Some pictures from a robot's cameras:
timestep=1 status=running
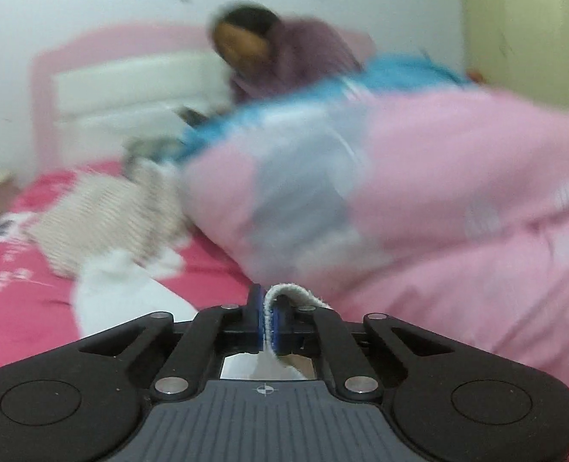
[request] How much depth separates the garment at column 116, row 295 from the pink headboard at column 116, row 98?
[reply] 60.3cm
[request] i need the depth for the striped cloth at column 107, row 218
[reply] 53.1cm
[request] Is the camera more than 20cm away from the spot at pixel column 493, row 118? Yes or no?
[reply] yes
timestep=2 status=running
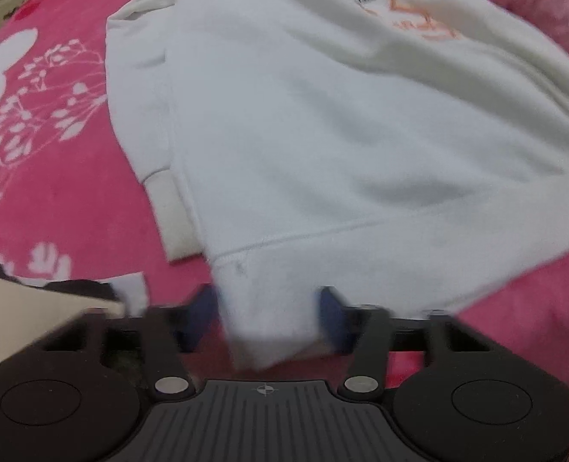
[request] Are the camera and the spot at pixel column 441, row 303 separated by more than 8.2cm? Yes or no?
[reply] yes
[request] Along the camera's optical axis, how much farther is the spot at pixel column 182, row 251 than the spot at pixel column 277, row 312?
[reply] 3.2cm
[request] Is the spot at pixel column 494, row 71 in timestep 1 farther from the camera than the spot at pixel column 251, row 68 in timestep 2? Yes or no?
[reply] yes
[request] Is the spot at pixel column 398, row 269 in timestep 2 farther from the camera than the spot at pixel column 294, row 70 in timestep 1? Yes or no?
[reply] no
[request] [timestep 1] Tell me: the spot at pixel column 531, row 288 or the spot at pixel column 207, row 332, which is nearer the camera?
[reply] the spot at pixel column 207, row 332
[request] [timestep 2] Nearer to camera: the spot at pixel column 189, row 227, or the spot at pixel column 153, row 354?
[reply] the spot at pixel column 153, row 354
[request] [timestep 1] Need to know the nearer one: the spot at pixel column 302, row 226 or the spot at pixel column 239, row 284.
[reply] the spot at pixel column 302, row 226
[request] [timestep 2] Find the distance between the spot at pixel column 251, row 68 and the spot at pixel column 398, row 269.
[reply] 14.8cm
